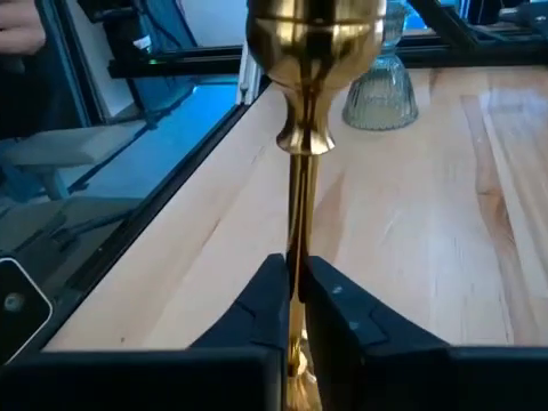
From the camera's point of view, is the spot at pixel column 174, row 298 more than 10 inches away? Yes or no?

No

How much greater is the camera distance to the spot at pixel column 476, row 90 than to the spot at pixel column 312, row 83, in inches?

11.3

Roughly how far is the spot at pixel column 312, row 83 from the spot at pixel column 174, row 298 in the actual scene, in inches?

6.3

